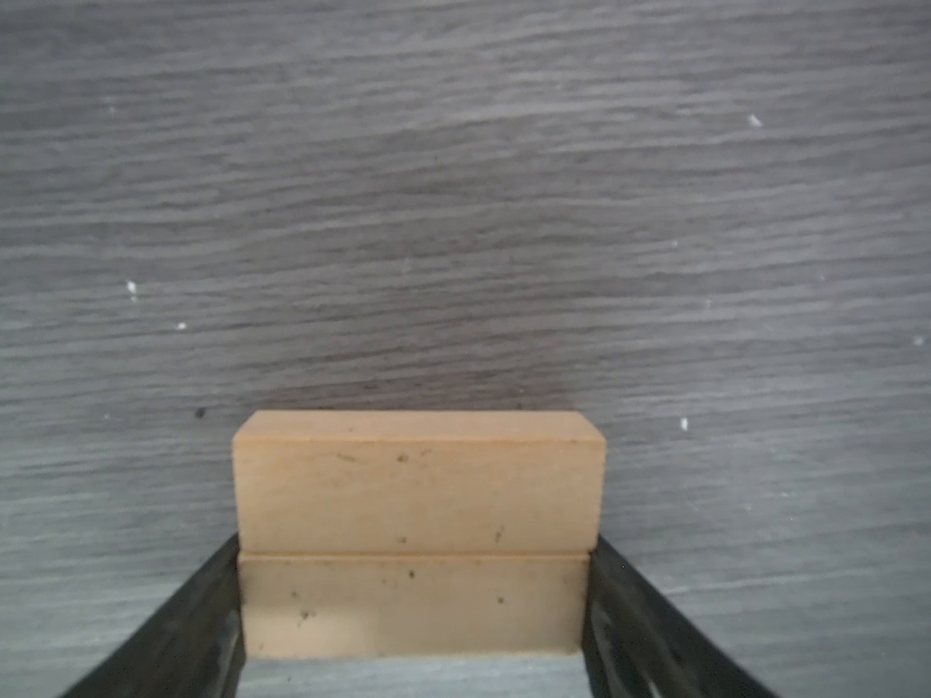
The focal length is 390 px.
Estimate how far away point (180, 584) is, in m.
0.10
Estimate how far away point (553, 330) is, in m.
0.09
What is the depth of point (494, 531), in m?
0.08
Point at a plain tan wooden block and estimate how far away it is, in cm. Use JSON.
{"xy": [391, 483], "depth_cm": 7.6}
